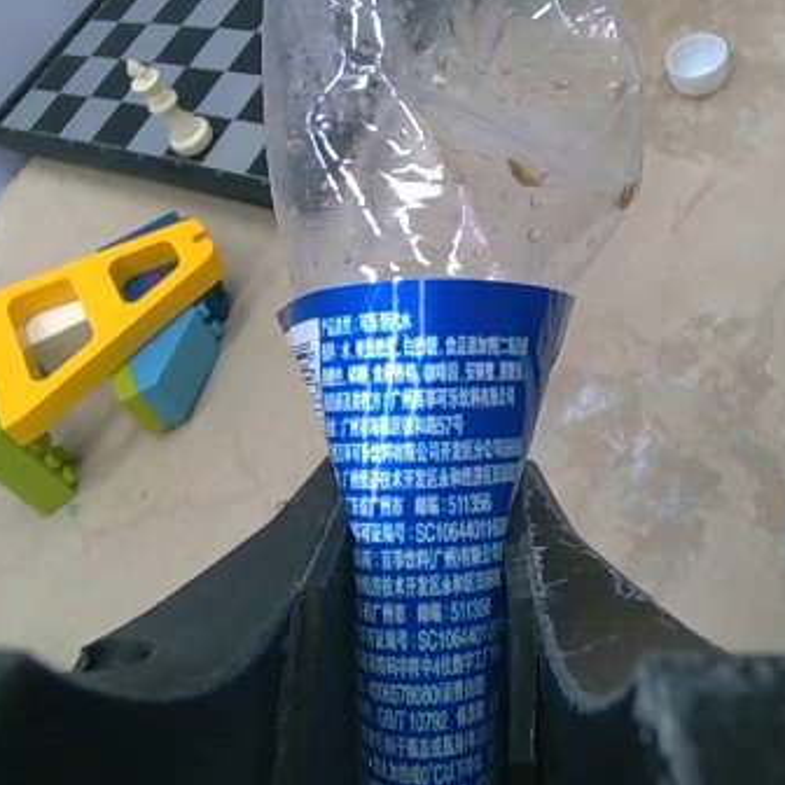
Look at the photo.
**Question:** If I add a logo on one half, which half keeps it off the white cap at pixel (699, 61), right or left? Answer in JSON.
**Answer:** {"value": "left"}

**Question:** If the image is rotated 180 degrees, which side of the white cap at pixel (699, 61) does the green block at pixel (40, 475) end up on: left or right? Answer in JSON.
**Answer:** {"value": "right"}

